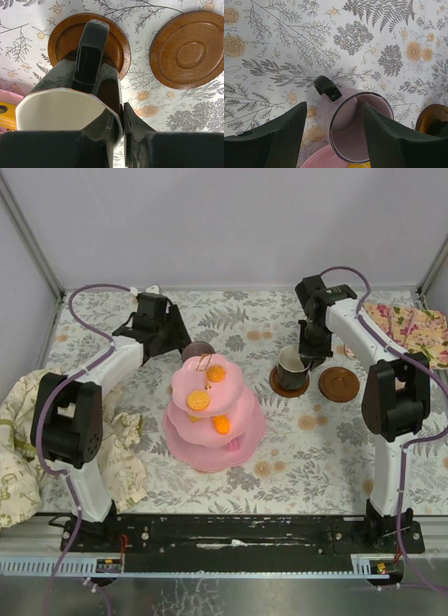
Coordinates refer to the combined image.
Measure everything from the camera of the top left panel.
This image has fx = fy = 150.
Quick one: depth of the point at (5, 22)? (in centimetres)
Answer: 19.3 cm
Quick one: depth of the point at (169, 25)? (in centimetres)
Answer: 17.3 cm
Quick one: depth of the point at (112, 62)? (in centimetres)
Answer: 19.2 cm
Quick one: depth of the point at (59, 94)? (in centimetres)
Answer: 14.8 cm
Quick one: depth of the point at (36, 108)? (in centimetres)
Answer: 12.9 cm
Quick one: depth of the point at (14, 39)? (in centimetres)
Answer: 20.5 cm
